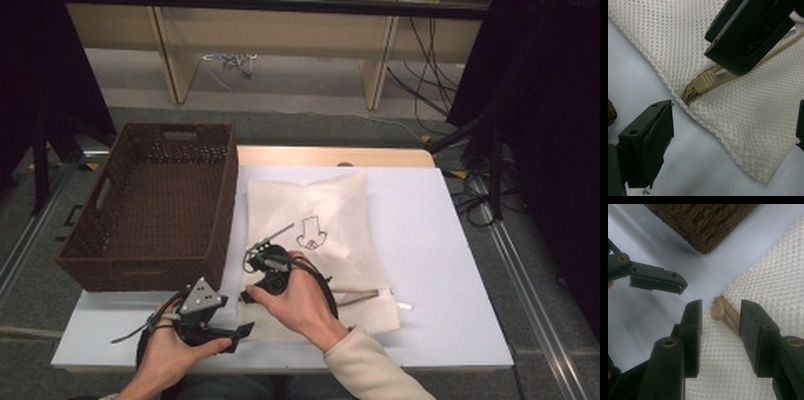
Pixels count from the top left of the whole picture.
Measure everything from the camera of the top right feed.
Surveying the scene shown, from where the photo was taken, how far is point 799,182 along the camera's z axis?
0.106 m

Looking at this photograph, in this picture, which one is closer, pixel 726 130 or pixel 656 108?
pixel 656 108

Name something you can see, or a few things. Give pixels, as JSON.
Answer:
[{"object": "cream mesh cloth bag", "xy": [776, 106]}]

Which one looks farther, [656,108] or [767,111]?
[767,111]

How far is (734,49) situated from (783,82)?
7.9 centimetres

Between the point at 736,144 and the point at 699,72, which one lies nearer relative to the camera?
the point at 736,144

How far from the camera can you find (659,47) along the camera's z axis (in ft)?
0.524

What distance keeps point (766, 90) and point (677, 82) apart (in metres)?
0.071

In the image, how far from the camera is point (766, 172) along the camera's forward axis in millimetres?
107

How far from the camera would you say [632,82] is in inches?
5.58

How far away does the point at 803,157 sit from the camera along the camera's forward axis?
0.105 meters

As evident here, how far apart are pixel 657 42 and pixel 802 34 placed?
5.78 inches

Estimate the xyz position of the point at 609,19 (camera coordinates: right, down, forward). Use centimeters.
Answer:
(-9.4, -7.7, 18.2)

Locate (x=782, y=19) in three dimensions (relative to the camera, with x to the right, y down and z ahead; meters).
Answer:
(0.035, -0.036, 0.078)

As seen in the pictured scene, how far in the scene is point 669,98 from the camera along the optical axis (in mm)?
133

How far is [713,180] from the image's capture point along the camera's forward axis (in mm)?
106

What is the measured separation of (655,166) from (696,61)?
0.335ft

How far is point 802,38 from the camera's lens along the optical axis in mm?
175
